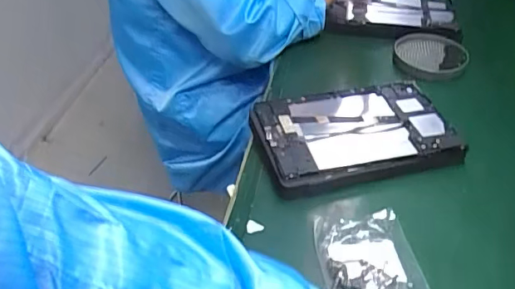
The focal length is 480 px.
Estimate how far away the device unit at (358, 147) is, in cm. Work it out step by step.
Edge pixels: (264, 162), (455, 129)
Actual size: about 25.3 cm
Size in pixels = sqrt((455 - 264)^2 + (162 - 129)^2) = 194 px
Distance from the camera = focal length * actual size / size in pixels = 480 * 25.3 / 194 = 62.6 cm
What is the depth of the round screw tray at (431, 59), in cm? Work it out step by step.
Edge pixels: (392, 52), (468, 62)
Actual size: about 12.5 cm
Size in pixels = sqrt((468 - 392)^2 + (62 - 52)^2) = 77 px
Distance from the camera = focal length * actual size / size in pixels = 480 * 12.5 / 77 = 77.9 cm
